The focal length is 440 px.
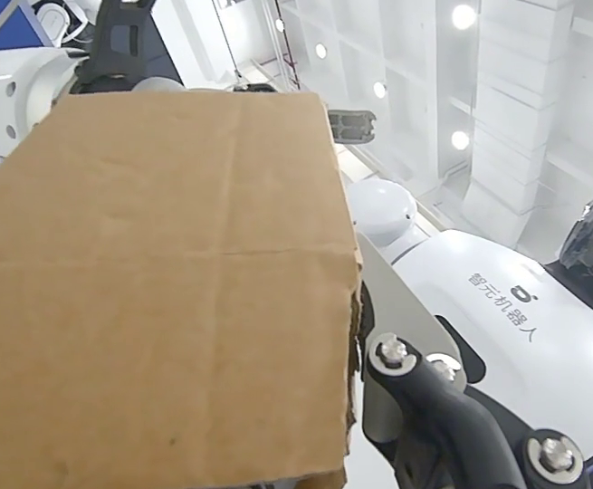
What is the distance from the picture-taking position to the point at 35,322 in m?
0.07

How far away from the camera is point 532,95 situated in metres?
3.82

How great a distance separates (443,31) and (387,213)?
15.858 ft

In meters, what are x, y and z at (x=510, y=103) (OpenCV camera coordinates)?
(2.126, -1.409, 4.092)

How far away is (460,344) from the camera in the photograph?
0.36m

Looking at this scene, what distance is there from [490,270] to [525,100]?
4.30 meters

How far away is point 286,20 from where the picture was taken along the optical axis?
7416 mm

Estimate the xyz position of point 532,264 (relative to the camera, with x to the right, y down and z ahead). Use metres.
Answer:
(0.239, 0.021, 0.417)

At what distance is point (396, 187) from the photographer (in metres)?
0.57

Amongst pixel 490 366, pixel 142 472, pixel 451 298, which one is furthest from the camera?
pixel 451 298

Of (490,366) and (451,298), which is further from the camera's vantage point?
(451,298)

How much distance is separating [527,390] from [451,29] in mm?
5088

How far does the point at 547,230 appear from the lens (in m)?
5.00

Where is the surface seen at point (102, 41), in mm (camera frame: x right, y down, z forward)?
(-106, -111, 242)

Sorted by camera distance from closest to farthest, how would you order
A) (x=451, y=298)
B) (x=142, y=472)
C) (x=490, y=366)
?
(x=142, y=472)
(x=490, y=366)
(x=451, y=298)

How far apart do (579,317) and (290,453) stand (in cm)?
41.0

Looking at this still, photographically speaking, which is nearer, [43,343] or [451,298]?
[43,343]

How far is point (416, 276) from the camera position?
0.42 metres

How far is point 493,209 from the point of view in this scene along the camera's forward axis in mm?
5055

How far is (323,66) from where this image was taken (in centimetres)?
725.1

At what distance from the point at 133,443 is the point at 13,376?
0.02 m
